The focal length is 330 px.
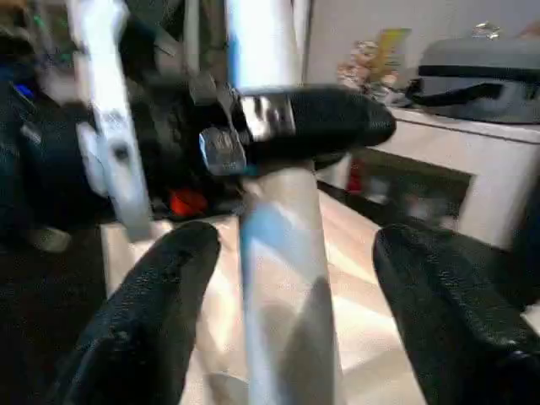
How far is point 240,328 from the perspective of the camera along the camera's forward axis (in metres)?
0.27

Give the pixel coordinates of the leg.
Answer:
(279, 253)

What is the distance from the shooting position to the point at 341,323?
30.0 centimetres

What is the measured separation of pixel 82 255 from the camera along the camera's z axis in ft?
1.25

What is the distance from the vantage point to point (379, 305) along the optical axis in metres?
0.33

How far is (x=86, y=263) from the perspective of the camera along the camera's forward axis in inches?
14.47
